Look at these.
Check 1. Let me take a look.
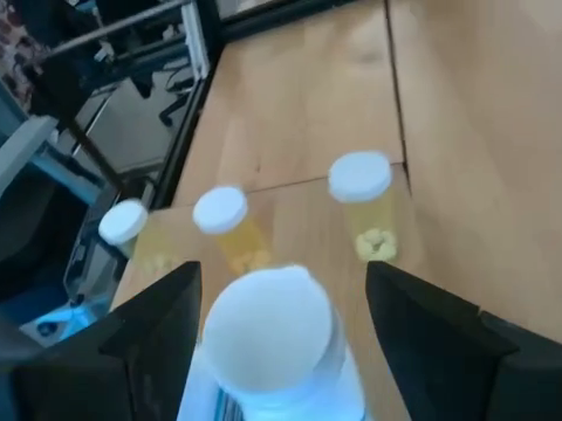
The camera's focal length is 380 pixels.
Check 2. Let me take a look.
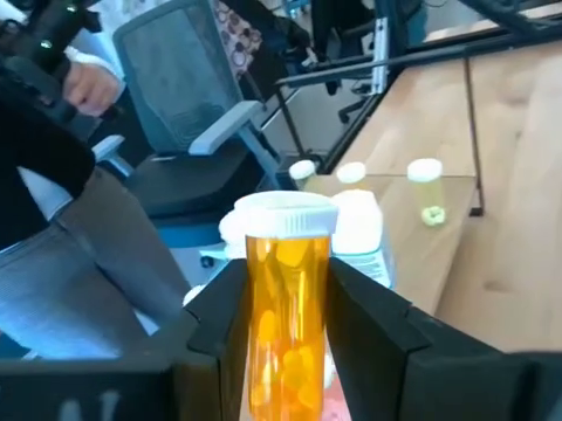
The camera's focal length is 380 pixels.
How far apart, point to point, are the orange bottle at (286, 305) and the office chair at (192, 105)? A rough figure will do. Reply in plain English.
~1341 millimetres
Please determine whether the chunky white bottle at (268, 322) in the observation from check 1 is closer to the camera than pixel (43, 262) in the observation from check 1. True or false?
True.
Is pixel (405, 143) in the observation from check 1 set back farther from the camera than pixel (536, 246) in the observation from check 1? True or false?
True.
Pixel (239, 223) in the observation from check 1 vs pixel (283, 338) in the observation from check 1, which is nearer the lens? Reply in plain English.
Closer: pixel (283, 338) in the observation from check 1
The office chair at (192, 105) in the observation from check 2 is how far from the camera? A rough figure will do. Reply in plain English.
It's about 1334 millimetres away.
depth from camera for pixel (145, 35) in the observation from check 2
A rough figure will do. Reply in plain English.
The depth is 1223 millimetres.
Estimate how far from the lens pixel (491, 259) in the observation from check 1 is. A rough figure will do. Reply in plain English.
Looks like 238 millimetres.
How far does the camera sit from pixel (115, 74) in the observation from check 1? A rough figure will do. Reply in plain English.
About 678 millimetres from the camera.
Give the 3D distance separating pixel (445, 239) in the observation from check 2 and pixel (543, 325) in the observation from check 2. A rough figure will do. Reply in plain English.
Roughly 94 millimetres.
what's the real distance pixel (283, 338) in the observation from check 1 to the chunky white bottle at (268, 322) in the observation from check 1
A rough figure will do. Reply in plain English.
I get 7 millimetres.
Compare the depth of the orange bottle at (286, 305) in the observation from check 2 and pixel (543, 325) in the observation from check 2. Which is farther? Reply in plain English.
It's pixel (543, 325) in the observation from check 2.
